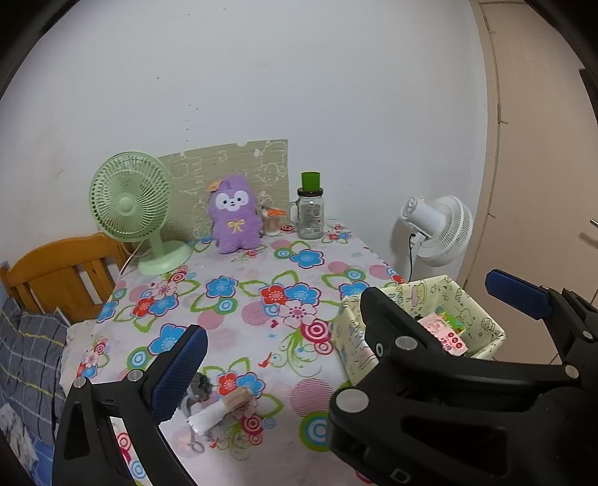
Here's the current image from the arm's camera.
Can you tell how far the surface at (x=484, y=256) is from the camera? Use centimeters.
97.7 centimeters
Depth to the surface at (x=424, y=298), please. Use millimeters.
325 millimeters
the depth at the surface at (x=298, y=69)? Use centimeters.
52.0 centimeters
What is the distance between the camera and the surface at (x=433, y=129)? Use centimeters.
73.8 centimeters
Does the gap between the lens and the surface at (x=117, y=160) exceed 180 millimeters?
yep
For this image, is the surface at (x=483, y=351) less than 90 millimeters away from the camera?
nope
